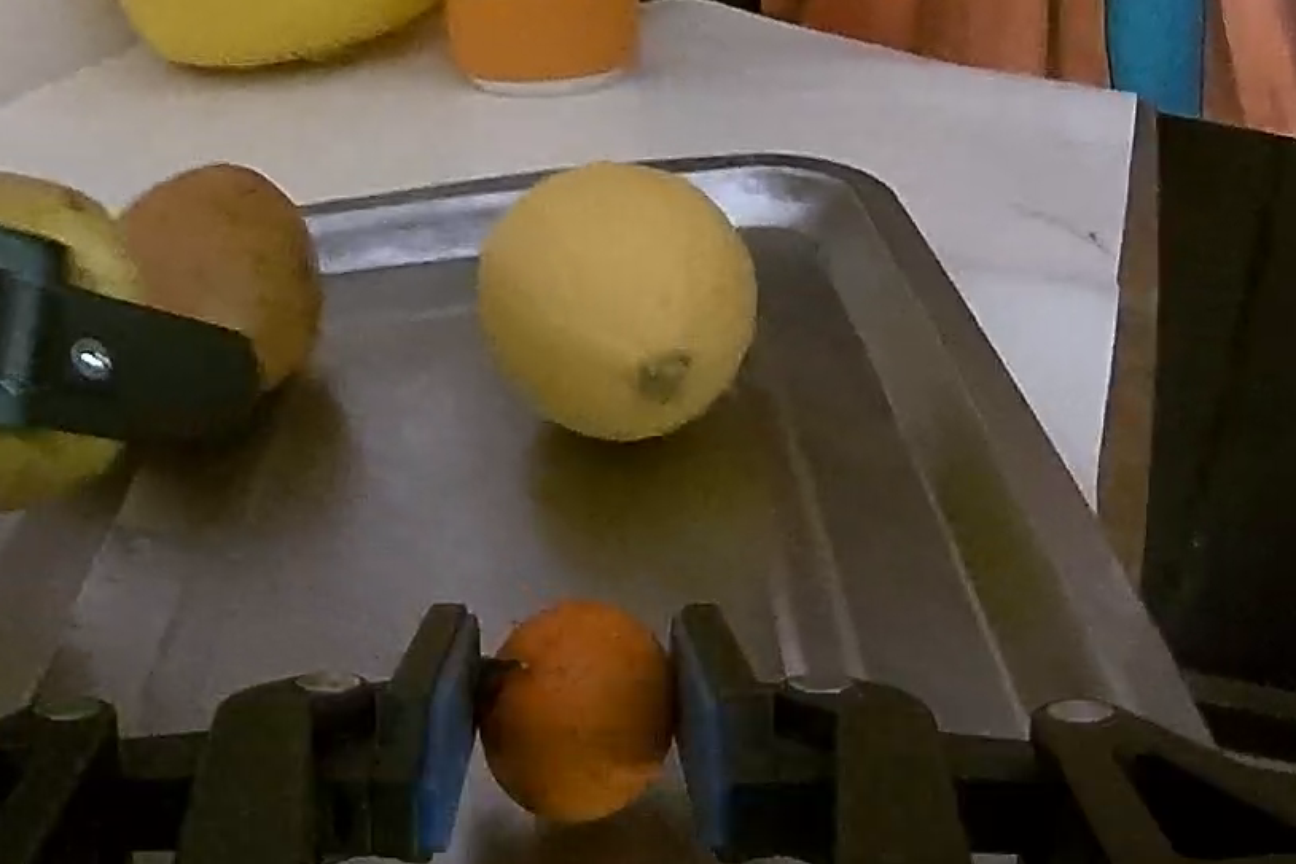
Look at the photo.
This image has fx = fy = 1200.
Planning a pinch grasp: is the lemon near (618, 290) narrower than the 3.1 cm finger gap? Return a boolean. false
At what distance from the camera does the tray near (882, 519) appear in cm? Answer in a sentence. Seen from the camera, the tray near (882, 519) lies at a depth of 21.8 cm.
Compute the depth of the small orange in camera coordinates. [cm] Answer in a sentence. By my estimate, the small orange is 12.9 cm from the camera.
